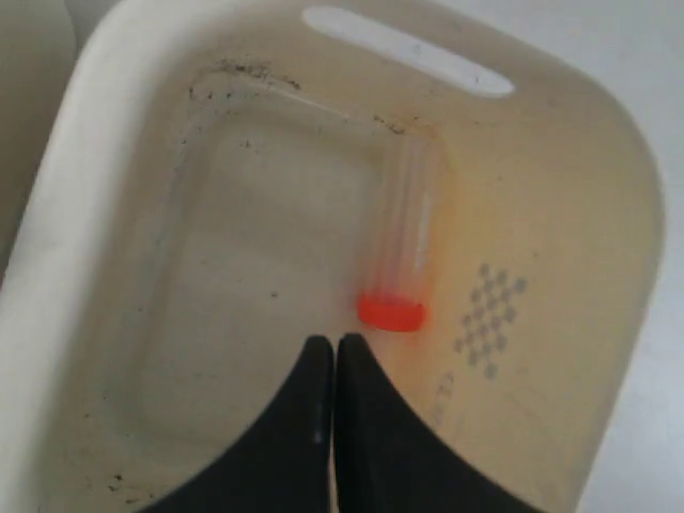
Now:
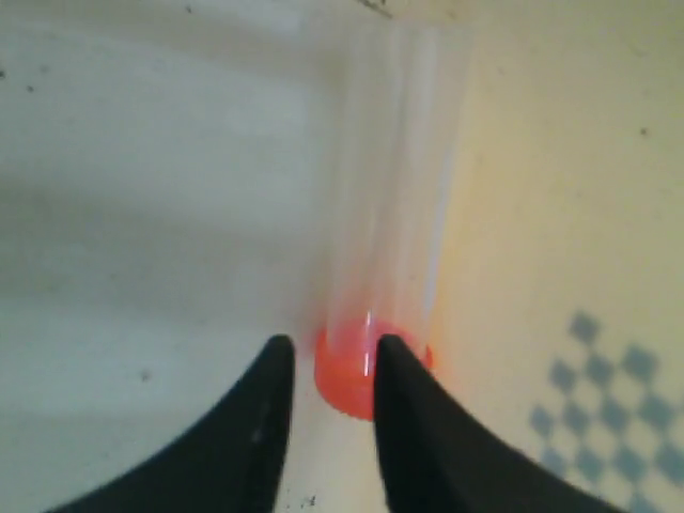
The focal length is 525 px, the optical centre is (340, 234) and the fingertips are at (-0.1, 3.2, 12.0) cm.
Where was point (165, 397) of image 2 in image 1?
[282, 309]
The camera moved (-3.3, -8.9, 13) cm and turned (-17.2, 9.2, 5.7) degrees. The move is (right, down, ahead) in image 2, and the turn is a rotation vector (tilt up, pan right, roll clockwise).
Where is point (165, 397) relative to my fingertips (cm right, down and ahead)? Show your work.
Same point in image 1: (282, 309)
Lens distortion: small
Corrected for the turn = (282, 309) rotated by (17.2, -9.2, -5.7) degrees = (194, 160)
Disparity in y = 160 - 397 = -237 px
Pixels from centre = 160 - 234 = -74 px
Depth = (focal length · move down - pixels from centre · move ahead) / disparity = (525 · (-8.9) - (-74) · 13) / (-237) = (-4672.5 - (-962)) / (-237) = -3710.5 / (-237) = 15.7 cm
Right of the camera = (x - centre x) · depth / focal length = (165 - 340) · 15.7 / 525 = -5.2 cm
Down from the camera = (y - centre y) · depth / focal length = (397 - 234) · 15.7 / 525 = 4.9 cm
Offset = (right, down, depth) - fingertips = (-5.2, 4.9, 15.7) - (-0.1, 3.2, 12.0) = (-5.1, 1.7, 3.7) cm
Is that point where the fingertips would close? no
